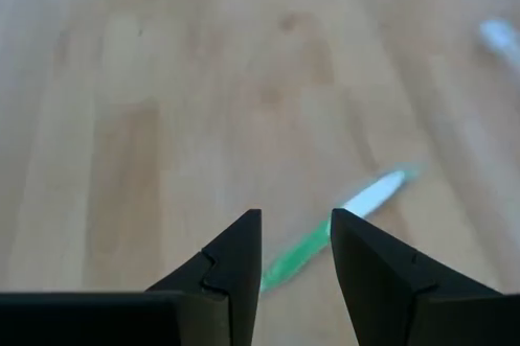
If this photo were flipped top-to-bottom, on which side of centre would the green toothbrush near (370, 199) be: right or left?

Right

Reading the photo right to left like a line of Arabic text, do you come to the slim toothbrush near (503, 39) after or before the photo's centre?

Before

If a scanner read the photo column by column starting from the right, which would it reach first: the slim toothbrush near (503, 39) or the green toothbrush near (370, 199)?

The slim toothbrush

